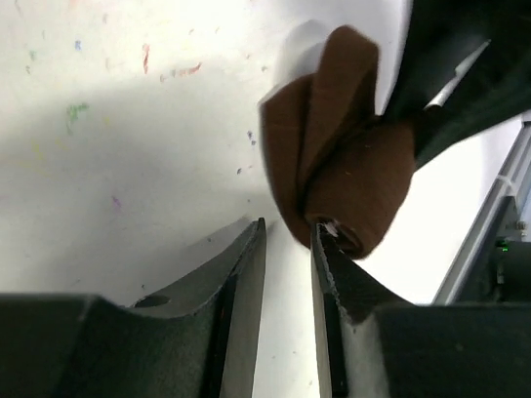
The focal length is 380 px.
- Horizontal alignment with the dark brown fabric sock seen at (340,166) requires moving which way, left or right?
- Should be right.
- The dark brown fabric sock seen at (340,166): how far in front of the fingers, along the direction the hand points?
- Approx. 0.034 metres.
